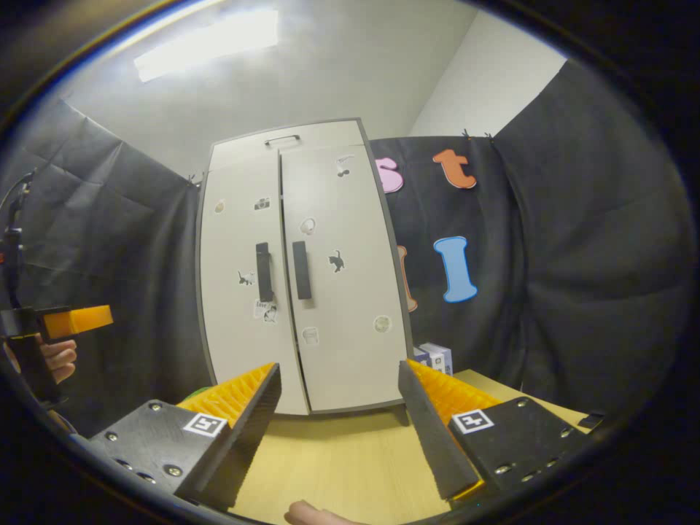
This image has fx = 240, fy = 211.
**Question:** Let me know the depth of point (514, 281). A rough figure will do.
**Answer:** Close to 93 cm.

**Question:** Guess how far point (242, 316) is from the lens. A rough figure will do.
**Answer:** About 49 cm.

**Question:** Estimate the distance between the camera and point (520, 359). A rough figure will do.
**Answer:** Roughly 89 cm from the viewpoint.

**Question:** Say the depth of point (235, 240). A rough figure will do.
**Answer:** About 53 cm from the camera.

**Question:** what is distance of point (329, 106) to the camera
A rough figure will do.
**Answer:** Around 172 cm.

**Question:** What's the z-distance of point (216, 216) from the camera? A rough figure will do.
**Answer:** The depth is 54 cm.

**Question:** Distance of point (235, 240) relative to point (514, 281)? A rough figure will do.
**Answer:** Around 116 cm, point to point.

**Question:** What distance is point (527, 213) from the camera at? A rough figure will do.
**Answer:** Somewhere near 90 cm.

